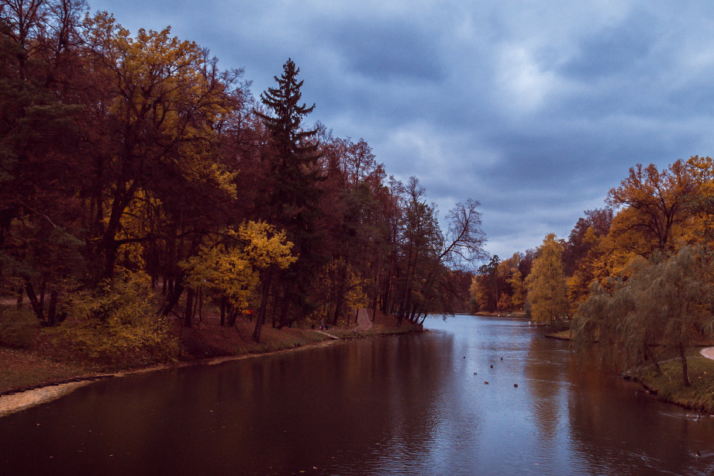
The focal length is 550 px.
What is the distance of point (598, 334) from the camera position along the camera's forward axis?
26.9 m

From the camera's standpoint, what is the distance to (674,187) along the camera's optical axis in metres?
36.8

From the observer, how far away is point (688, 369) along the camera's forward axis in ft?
77.2

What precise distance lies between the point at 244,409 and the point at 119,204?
1380 centimetres

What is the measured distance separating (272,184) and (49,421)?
22337 mm

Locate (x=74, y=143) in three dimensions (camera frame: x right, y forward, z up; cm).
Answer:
(-1097, 2223, 365)

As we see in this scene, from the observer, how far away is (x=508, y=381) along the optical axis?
26.2 meters

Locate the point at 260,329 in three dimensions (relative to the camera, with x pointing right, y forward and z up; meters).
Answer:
(-6.33, 36.40, -5.99)

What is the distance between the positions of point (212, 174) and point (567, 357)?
84.1 ft

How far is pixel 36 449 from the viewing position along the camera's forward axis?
42.5 ft

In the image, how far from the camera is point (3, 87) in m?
19.5

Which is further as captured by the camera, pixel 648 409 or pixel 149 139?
pixel 149 139

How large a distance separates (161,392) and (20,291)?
894 centimetres

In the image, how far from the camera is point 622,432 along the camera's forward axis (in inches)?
641

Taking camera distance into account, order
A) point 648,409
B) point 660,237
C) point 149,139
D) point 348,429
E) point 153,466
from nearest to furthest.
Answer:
point 153,466 < point 348,429 < point 648,409 < point 149,139 < point 660,237

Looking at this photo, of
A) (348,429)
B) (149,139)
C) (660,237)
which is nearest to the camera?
(348,429)

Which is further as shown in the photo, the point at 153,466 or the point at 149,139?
the point at 149,139

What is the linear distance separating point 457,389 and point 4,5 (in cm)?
2323

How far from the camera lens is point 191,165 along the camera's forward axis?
2827 centimetres

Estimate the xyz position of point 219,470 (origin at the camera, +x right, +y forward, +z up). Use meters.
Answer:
(-2.98, 11.99, -5.07)

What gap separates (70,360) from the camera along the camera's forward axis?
78.0ft

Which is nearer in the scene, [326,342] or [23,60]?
[23,60]

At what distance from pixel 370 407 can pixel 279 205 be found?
19661 mm
